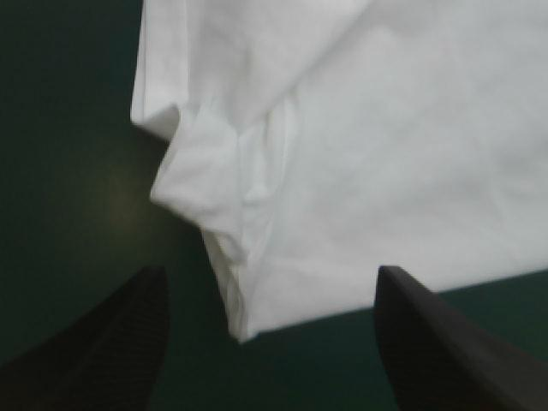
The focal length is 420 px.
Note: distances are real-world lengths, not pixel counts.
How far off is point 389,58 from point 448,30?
0.103ft

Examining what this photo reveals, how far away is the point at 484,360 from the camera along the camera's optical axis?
73 millimetres

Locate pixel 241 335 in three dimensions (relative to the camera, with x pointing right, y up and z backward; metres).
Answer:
(-0.016, -0.086, -0.241)

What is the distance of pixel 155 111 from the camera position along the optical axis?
22.3 cm

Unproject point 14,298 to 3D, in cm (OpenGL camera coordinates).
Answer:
(-15.1, -6.7, -25.3)

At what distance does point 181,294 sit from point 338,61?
0.517 feet

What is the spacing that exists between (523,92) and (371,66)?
0.258ft

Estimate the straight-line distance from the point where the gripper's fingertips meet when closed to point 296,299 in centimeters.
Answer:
12.8

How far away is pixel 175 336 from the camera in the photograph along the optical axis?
25.1cm

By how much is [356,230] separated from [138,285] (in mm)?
155

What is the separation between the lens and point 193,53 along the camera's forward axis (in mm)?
226

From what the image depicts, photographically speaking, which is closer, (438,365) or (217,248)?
(438,365)

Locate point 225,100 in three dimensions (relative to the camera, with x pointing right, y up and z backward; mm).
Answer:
(-24, 45, -227)

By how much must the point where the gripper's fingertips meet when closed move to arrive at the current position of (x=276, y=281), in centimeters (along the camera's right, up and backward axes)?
(0.2, -2.4, -12.1)

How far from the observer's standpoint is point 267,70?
223 mm

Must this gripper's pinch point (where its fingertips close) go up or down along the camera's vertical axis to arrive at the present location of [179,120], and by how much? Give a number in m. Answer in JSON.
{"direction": "up", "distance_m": 0.064}

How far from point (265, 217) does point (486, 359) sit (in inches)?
6.60

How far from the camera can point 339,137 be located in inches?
9.00

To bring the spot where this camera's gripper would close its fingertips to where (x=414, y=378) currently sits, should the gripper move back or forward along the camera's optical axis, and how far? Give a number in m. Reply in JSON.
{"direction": "back", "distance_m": 0.027}

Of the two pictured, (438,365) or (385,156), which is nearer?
(438,365)

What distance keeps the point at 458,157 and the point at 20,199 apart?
0.243m

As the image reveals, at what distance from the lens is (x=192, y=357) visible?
25.3cm

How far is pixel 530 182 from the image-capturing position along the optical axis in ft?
0.742

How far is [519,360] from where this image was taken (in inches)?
2.87
